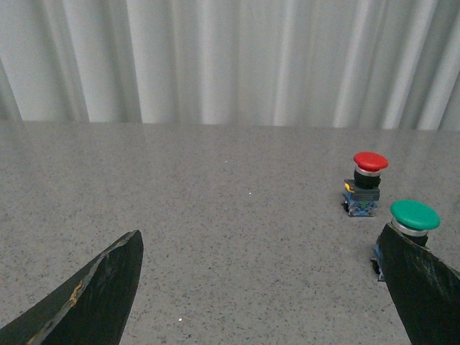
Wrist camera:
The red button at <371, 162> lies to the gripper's right.
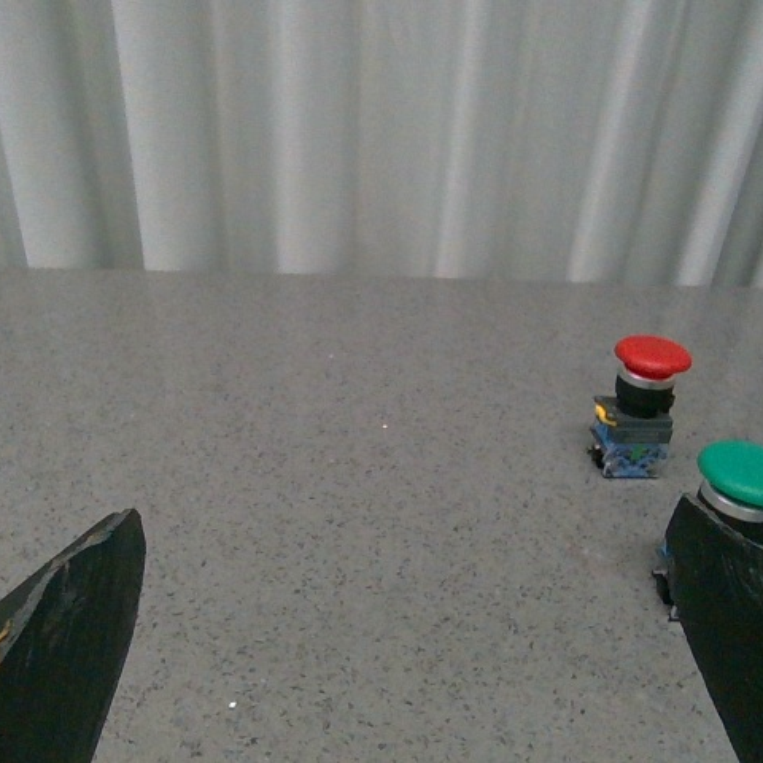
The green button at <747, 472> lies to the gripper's right.
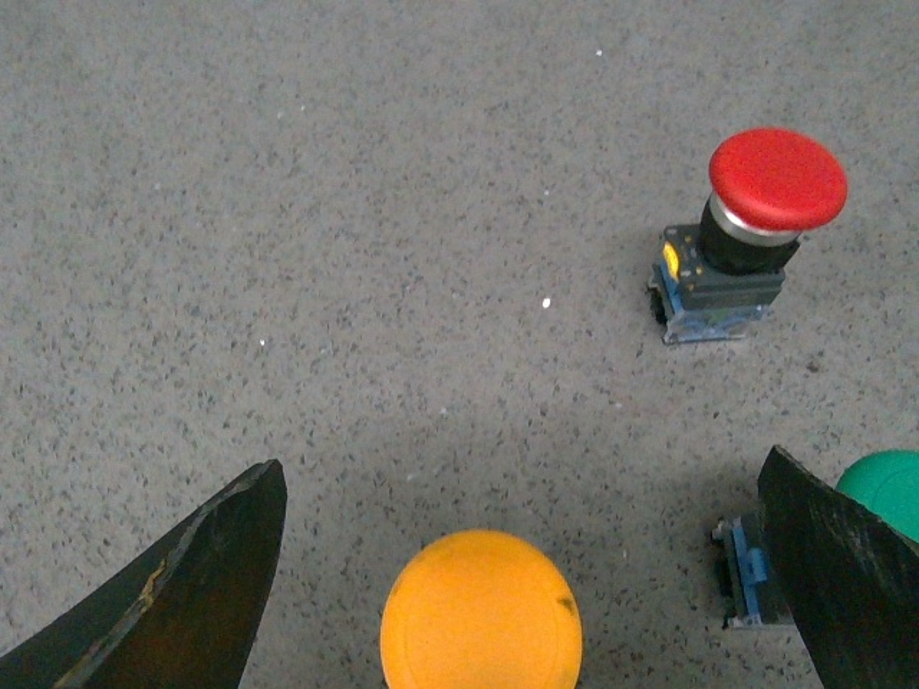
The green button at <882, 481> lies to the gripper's right.
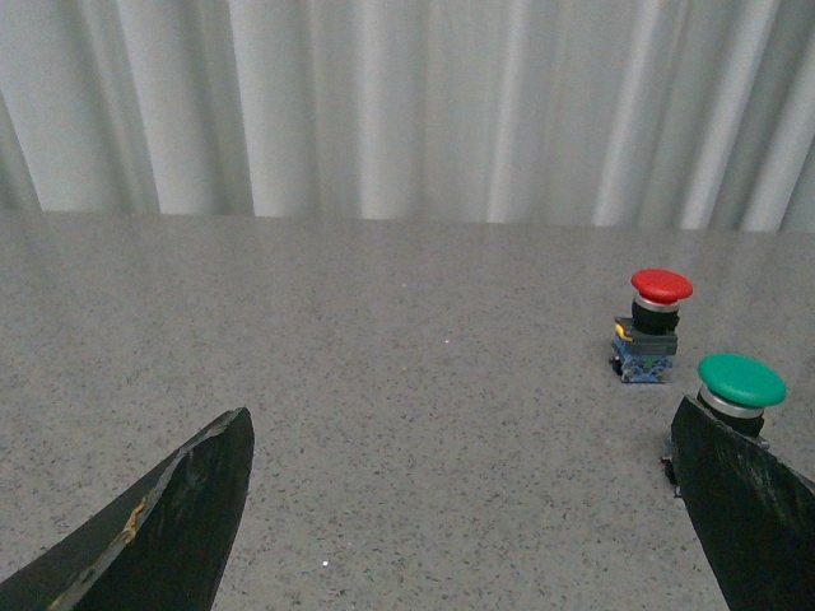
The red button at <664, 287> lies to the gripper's right.
